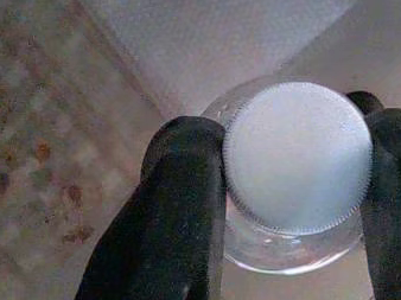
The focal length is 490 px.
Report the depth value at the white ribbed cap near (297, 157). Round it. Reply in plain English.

The white ribbed cap near (297, 157) appears at a camera distance of 9 centimeters.

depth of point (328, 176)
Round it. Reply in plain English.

From where the picture was taken, point (328, 176) is about 8 centimeters away.

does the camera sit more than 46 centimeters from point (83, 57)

Yes.

